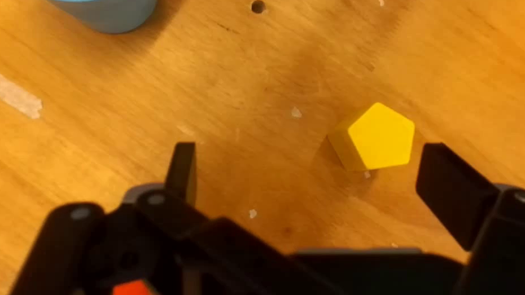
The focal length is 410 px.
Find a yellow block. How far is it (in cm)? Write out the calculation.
Pixel: (372, 138)
Edge pixels: (341, 160), (411, 121)
Apparent span = √((411 - 341)² + (160 - 121)²) = 80 px
Actual span ≈ 5.0 cm
Distance = focal length × actual span / apparent span = 410 × 5.0 / 80 = 25.6 cm
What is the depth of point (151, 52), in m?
0.284
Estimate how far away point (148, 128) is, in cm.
27.8
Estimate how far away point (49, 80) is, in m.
0.279
